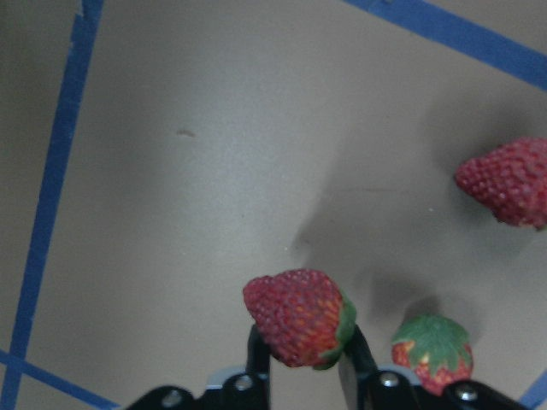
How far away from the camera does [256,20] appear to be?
0.141 meters

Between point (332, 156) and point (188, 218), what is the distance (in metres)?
0.067

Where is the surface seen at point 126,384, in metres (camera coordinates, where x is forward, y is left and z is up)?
(0.212, 0.080, -0.095)

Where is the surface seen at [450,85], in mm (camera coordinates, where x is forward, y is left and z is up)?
(139, -62, 42)

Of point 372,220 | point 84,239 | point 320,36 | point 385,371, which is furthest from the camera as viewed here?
point 84,239

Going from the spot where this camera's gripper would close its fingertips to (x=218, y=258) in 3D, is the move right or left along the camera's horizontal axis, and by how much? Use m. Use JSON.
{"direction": "left", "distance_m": 0.037}

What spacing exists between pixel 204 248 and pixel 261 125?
60mm

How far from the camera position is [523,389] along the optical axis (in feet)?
0.581

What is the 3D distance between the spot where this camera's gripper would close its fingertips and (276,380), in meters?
0.046

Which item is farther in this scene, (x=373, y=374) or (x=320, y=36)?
(x=320, y=36)

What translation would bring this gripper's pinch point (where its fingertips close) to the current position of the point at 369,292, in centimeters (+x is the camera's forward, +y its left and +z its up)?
(1.1, -2.9, 2.1)

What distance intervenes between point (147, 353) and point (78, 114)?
0.120 m

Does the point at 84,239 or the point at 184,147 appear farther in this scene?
the point at 84,239

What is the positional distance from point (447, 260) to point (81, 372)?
195 millimetres

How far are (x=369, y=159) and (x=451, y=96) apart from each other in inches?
1.40

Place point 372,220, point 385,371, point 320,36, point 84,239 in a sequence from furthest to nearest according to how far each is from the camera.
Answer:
point 84,239 > point 372,220 > point 320,36 > point 385,371

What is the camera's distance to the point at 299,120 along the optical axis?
15.1 cm

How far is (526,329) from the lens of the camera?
0.547 feet

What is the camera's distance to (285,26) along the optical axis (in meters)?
0.141

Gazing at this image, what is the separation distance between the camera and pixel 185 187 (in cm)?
16.7

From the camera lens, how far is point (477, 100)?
5.49 inches

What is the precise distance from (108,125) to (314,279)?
105mm

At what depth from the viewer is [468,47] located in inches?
5.28

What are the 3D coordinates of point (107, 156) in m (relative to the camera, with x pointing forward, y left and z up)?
(0.168, 0.071, 0.021)

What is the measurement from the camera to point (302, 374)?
0.192m

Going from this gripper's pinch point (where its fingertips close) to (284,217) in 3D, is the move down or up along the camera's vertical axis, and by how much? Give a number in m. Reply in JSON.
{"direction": "up", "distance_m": 0.053}

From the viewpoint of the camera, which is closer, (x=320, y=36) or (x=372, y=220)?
(x=320, y=36)
